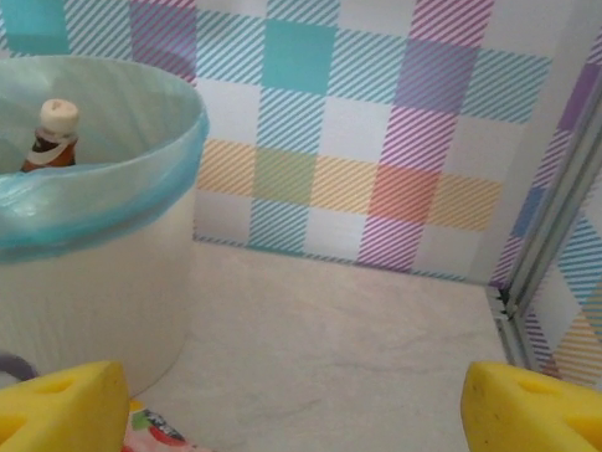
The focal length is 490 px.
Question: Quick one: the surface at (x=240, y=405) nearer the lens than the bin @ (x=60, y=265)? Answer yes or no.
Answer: no

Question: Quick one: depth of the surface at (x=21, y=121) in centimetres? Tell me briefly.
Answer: About 50.0 centimetres.

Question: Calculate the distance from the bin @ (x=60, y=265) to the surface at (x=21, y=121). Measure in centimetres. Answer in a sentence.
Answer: It's about 22.1 centimetres.

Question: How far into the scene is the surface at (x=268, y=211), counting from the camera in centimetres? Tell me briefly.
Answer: Roughly 75.1 centimetres.

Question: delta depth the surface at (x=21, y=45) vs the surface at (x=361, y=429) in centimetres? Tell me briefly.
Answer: Roughly 9.5 centimetres.

